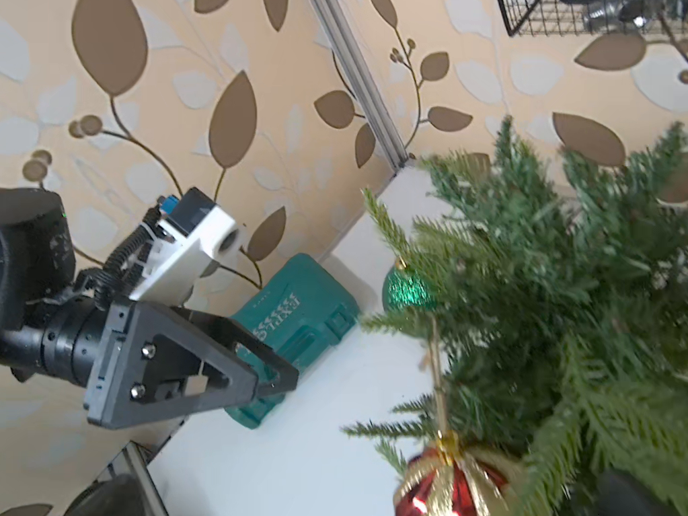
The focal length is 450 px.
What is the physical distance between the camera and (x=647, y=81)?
0.51 metres

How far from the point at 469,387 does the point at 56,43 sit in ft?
2.22

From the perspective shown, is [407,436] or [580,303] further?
[407,436]

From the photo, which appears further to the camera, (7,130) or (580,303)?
(7,130)

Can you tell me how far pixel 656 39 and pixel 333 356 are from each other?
0.56m

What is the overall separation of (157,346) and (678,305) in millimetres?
278

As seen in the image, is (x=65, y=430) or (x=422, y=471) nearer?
(x=422, y=471)

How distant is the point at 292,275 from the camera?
0.81 m

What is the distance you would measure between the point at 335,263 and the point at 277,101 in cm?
29.6

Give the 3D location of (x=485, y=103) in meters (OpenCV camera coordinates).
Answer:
(0.229, -0.232, 0.712)

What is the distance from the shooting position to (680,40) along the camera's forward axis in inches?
17.83

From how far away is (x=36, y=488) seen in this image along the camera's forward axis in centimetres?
76.1

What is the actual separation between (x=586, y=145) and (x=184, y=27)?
62.0 centimetres

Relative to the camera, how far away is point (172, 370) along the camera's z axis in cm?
26.9

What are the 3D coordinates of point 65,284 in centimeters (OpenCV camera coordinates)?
(-17.9, 1.5, 30.0)

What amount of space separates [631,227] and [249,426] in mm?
622

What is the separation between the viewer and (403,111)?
87.8 cm

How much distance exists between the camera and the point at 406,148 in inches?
37.44

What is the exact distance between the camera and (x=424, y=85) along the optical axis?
783mm

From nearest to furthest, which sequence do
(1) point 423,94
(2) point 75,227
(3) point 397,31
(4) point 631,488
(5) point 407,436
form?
(4) point 631,488, (5) point 407,436, (2) point 75,227, (3) point 397,31, (1) point 423,94

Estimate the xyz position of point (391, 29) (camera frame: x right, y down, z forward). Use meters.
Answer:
(0.083, -0.359, 0.747)

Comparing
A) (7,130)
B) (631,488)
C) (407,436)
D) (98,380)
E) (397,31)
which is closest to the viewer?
(631,488)

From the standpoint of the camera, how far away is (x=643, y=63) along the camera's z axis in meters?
0.49
